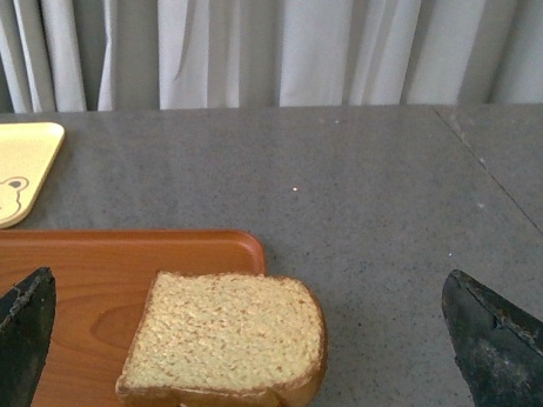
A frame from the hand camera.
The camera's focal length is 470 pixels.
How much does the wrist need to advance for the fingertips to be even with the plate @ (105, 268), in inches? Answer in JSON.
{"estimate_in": 10.2}
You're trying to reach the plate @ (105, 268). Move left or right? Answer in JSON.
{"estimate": "left"}
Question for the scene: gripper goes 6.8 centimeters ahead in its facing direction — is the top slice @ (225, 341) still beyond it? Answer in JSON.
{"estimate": true}
